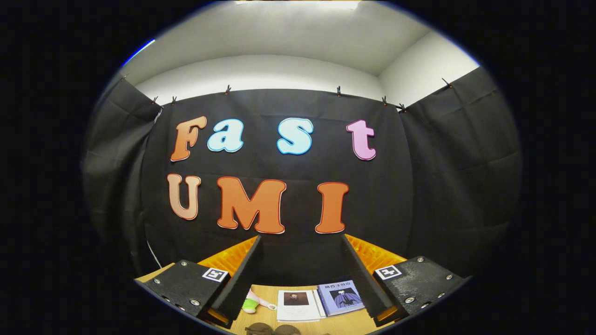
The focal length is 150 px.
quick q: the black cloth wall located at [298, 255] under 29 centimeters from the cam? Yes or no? No
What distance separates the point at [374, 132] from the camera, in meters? 0.907 meters
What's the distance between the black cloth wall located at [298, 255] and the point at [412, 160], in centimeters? 101.7 centimeters
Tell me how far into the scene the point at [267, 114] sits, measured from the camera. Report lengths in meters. 0.876 meters
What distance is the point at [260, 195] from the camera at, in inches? 30.1 inches
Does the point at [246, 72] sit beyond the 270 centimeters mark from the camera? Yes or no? No
